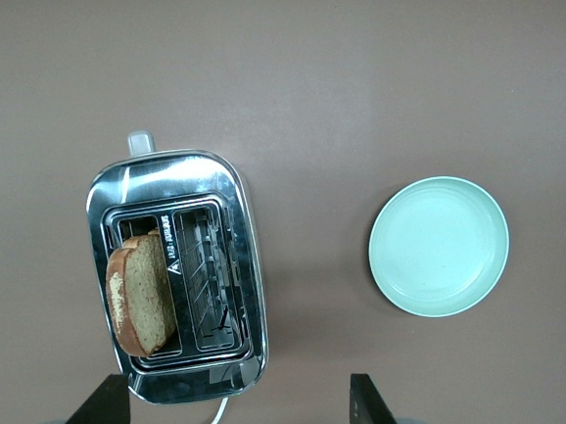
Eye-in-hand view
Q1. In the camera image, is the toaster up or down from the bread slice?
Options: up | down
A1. up

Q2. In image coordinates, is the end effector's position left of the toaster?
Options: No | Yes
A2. No

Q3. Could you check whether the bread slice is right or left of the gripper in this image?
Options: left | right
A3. left

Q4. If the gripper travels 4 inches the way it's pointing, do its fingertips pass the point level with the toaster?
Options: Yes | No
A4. No

